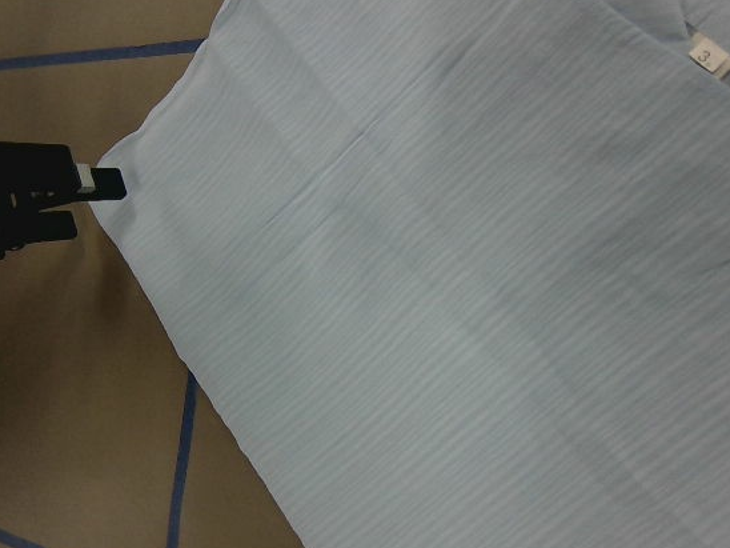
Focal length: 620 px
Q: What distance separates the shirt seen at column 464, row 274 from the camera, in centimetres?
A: 35.1
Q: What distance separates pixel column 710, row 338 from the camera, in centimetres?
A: 29.9
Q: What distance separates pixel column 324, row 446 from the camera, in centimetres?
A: 37.8
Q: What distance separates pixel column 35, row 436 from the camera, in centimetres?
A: 48.1
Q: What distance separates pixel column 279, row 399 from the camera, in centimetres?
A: 39.3
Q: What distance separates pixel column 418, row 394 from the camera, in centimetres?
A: 35.8
